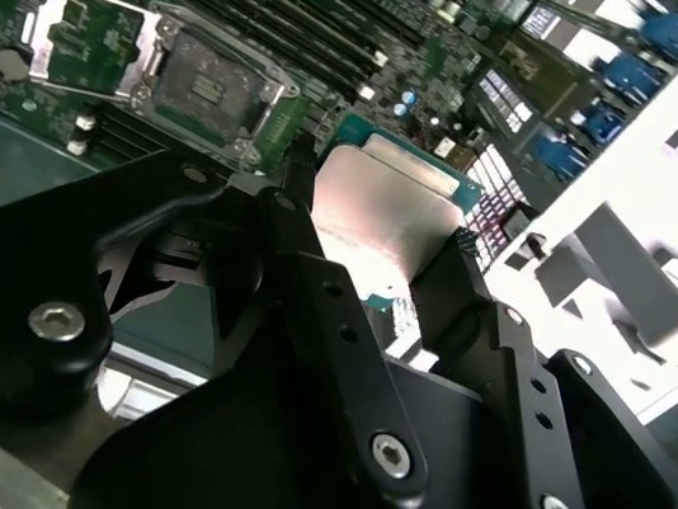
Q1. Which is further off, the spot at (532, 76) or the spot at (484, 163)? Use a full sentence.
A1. When the spot at (532, 76) and the spot at (484, 163) are compared by camera distance, the farther is the spot at (484, 163).

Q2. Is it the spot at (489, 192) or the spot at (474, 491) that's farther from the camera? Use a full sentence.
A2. Comparing the spot at (489, 192) with the spot at (474, 491), the object at greater depth is the spot at (489, 192).

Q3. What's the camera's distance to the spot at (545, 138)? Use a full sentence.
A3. Measured from the camera, the spot at (545, 138) is 22.6 cm away.

